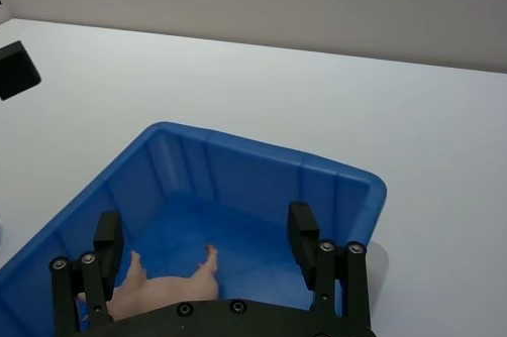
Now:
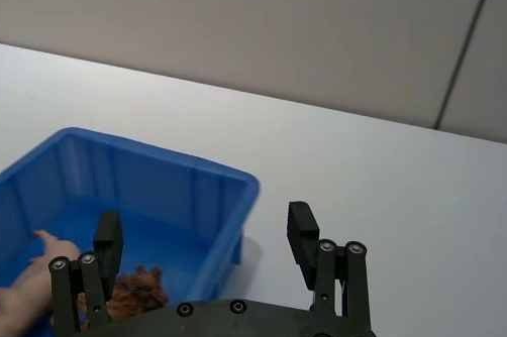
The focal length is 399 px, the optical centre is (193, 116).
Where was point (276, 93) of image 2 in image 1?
[390, 55]
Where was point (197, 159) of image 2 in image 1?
[304, 156]
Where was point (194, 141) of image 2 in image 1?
[296, 122]
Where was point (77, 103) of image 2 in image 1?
[167, 86]
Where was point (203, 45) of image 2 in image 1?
[299, 8]
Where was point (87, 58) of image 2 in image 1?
[174, 34]
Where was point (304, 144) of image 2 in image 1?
[433, 118]
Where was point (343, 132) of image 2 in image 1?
[486, 99]
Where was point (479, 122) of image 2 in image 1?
out of view
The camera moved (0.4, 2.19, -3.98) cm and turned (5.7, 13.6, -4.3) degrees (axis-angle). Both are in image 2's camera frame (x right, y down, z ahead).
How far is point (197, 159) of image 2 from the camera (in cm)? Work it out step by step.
Same point in image 1: (304, 156)
Lens distortion: small
With the camera's turn undone = (304, 156) rotated by (-5.7, -13.6, 4.3) degrees = (203, 199)
Disparity in y = 199 - 159 = 40 px
Pixels from centre = 199 - 116 = 83 px
Depth = (focal length * move down - pixels from centre * move ahead) / disparity = (399 * 2.19 - 83 * (-3.98)) / 40 = (873.81 - (-330.34)) / 40 = 1204.15 / 40 = 30.1 cm
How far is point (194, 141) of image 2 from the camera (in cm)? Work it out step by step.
Same point in image 1: (296, 122)
Lens distortion: small
With the camera's turn undone = (296, 122) rotated by (-5.7, -13.6, 4.3) degrees = (197, 165)
Disparity in y = 165 - 141 = 24 px
Pixels from centre = 165 - 116 = 49 px
Depth = (focal length * move down - pixels from centre * move ahead) / disparity = (399 * 2.19 - 49 * (-3.98)) / 24 = (873.81 - (-195.02)) / 24 = 1068.83 / 24 = 44.5 cm
